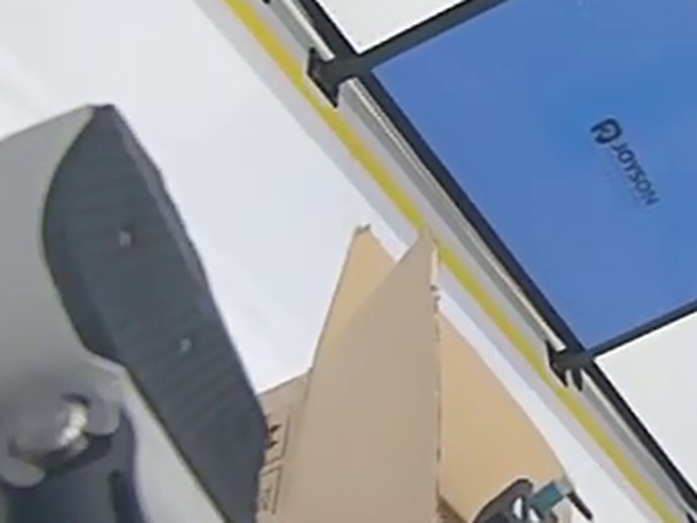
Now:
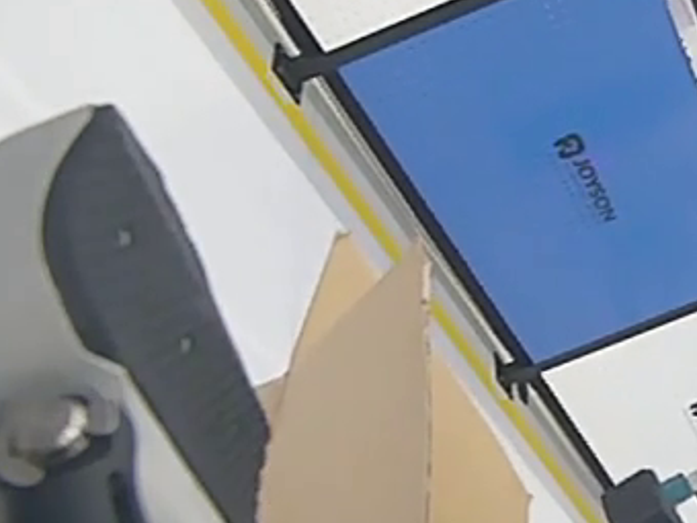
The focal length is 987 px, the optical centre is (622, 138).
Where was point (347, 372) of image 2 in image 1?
[364, 364]
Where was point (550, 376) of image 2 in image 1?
[603, 361]
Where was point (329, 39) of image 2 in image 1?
[361, 41]
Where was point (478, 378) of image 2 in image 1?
[529, 367]
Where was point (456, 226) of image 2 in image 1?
[499, 218]
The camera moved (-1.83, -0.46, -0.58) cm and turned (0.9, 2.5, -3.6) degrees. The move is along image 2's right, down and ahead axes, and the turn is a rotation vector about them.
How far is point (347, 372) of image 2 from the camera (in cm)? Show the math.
Match in image 1: (364, 364)
Lens distortion: small
Corrected for the turn = (364, 364) rotated by (-0.9, -2.5, 3.6) degrees = (302, 365)
Disparity in x = 302 - 347 = -45 px
Pixels from centre = 302 - 622 = -320 px
Depth = (focal length * move right - pixels from centre * move ahead) / disparity = (987 * (-1.83) - (-320) * (-0.58)) / (-45) = (-1806.21 - 185.6) / (-45) = -1991.81 / (-45) = 44.3 cm
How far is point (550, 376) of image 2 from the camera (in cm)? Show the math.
Match in image 1: (603, 361)
Lens distortion: small
Corrected for the turn = (603, 361) rotated by (-0.9, -2.5, 3.6) degrees = (545, 375)
Disparity in x = 545 - 550 = -5 px, too small to triangulate
Estimated depth ≈ 362.6 cm
